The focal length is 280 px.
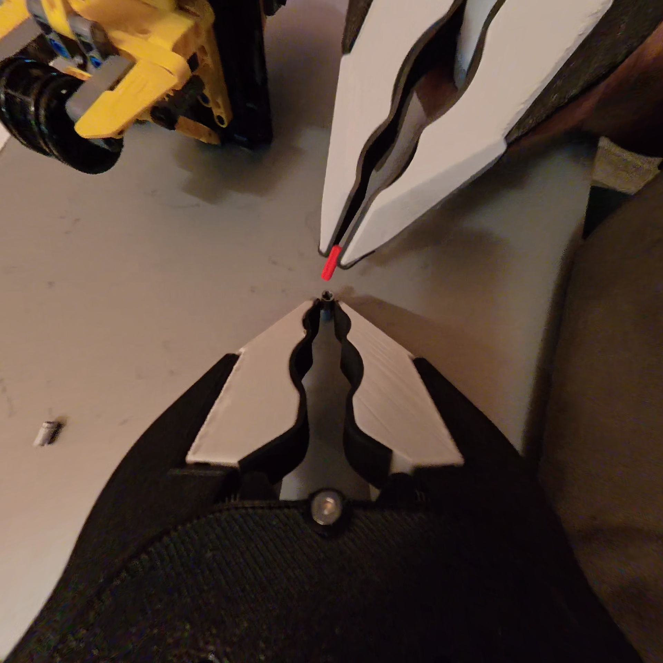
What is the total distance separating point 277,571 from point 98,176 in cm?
22.0

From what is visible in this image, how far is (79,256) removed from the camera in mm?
151

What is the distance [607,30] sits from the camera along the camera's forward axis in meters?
0.076

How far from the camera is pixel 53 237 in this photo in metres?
0.152

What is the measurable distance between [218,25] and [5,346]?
0.181 meters

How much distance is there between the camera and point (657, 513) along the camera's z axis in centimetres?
9.6

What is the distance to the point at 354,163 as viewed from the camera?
0.097 meters

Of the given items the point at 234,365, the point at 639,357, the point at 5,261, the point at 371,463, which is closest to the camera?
the point at 371,463

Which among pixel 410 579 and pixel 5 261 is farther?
pixel 5 261

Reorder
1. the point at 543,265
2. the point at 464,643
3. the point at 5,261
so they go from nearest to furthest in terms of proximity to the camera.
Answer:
the point at 464,643 → the point at 5,261 → the point at 543,265

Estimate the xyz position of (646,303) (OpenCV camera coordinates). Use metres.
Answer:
(0.142, -0.013, 0.126)

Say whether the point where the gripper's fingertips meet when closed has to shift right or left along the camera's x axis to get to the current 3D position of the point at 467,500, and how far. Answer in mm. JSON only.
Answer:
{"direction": "right", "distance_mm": 28}

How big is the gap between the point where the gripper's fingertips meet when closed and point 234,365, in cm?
7.3

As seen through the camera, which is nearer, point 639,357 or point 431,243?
point 639,357

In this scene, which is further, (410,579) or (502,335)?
(502,335)

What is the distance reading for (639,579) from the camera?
92 millimetres

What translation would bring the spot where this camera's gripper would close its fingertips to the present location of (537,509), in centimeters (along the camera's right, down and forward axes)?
(4.1, 5.0, -9.7)

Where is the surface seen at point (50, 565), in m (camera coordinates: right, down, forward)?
(-0.116, 0.096, 0.115)

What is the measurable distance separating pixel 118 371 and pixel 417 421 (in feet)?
0.473

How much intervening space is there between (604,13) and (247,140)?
15.1cm

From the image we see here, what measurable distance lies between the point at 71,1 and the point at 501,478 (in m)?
0.210

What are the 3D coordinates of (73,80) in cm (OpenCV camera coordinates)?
(-8.8, -8.6, 9.5)

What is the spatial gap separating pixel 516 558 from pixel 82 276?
0.670 feet

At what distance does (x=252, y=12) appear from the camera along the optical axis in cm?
12.5

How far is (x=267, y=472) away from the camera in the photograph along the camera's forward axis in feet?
0.219

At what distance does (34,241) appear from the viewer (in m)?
0.150

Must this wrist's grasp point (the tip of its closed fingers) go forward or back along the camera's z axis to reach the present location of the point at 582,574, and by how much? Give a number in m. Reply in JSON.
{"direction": "back", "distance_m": 0.105}
